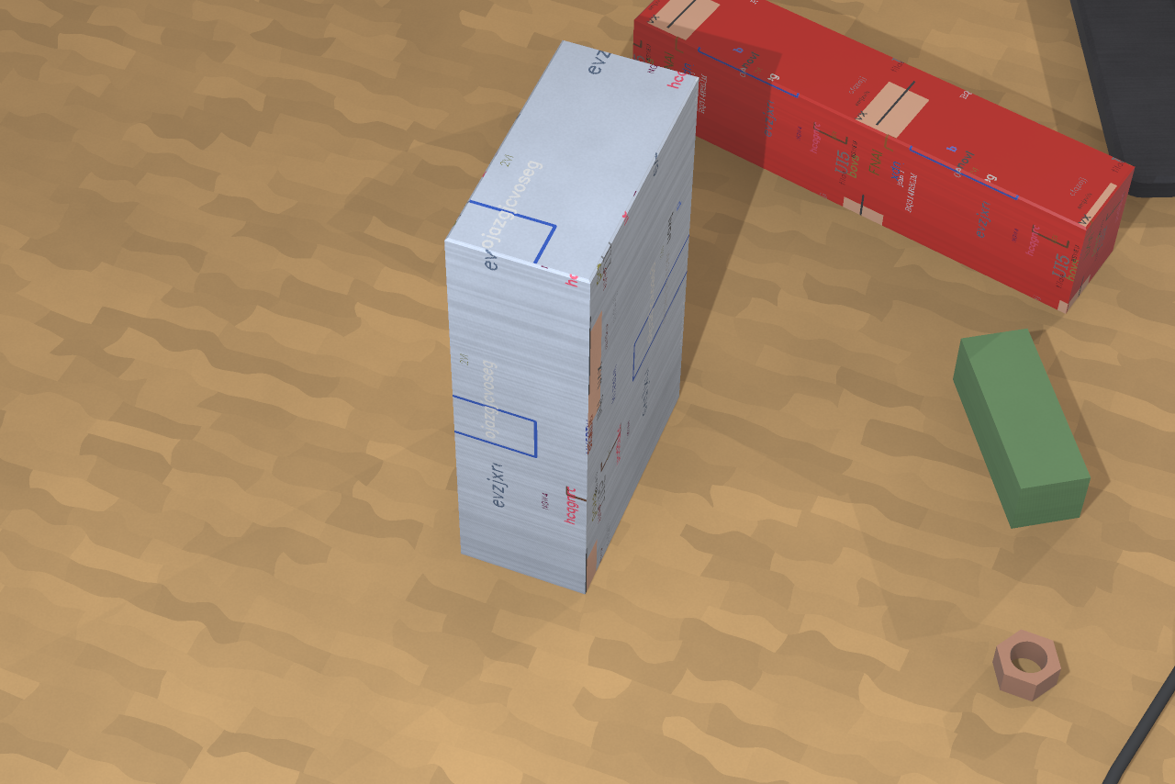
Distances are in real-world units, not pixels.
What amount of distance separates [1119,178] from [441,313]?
0.257 m

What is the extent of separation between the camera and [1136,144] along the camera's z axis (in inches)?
37.07

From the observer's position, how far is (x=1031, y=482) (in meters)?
0.820

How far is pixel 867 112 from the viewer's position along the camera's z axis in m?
0.901

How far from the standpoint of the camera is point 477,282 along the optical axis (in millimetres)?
713

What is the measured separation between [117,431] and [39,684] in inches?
4.24

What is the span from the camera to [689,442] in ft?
2.820

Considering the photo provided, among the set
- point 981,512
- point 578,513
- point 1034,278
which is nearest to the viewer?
point 578,513

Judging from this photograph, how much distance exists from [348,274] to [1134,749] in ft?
1.119

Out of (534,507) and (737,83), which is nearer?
(534,507)

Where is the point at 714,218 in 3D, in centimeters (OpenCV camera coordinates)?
(5.0, -6.8, 93.0)

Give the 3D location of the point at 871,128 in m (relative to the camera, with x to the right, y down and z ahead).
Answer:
(0.107, -0.099, 0.896)

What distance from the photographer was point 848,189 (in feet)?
3.036

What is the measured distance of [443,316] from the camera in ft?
2.942

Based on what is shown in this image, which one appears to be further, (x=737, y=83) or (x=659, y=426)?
(x=737, y=83)

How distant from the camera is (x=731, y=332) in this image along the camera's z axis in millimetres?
893

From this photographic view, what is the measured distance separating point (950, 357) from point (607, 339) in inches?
7.82
